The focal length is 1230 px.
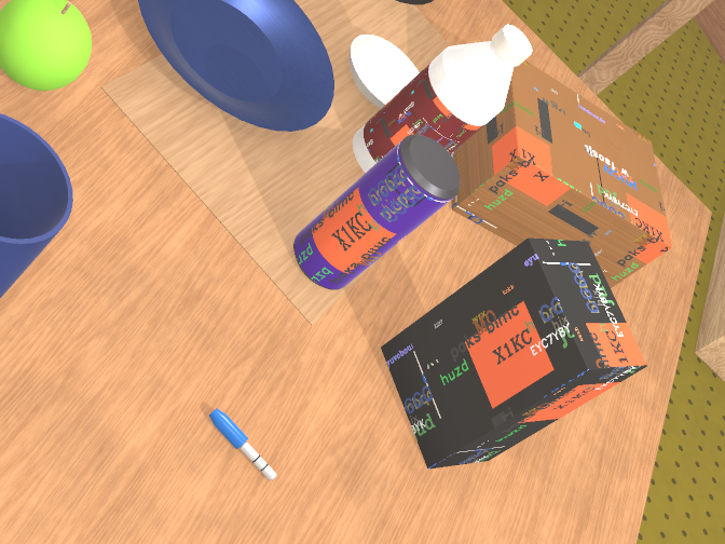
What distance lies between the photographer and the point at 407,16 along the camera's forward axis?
3.928ft

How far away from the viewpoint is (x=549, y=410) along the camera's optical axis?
0.851 meters

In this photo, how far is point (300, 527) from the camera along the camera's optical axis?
2.565 feet

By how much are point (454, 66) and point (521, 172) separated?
127 mm

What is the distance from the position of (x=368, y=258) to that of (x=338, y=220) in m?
0.036

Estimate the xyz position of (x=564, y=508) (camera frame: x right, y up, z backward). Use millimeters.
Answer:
(157, -184, -960)

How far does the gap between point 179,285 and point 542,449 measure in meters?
0.335

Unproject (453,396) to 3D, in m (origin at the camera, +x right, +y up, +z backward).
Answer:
(0.064, -0.088, -0.867)

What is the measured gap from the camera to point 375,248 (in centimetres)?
87.4

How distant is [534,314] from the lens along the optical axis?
0.818 meters

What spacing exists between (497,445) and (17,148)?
1.321 ft

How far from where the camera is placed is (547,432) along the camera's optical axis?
997 millimetres

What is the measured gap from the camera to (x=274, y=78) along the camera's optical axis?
100.3cm

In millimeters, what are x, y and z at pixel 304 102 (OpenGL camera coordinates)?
(-47, 137, -995)

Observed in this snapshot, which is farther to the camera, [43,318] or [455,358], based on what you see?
[455,358]

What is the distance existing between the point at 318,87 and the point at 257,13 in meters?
0.085

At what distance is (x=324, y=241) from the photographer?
88.4 cm

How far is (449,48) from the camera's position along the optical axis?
97.2cm

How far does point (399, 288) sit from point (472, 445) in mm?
160
